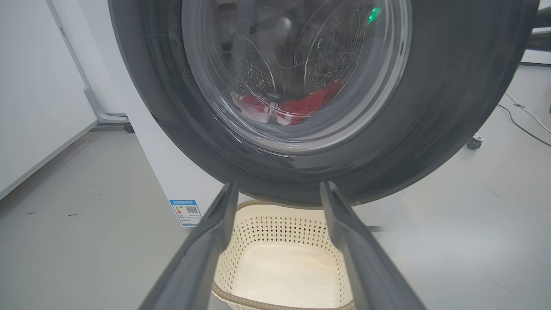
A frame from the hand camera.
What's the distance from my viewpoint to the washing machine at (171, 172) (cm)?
43 cm
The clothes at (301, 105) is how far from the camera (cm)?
39 cm
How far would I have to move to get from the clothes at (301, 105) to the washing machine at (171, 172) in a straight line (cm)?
29 cm
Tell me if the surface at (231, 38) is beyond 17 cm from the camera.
yes
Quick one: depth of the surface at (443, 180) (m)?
0.85 m
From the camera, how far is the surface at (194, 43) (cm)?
29 cm
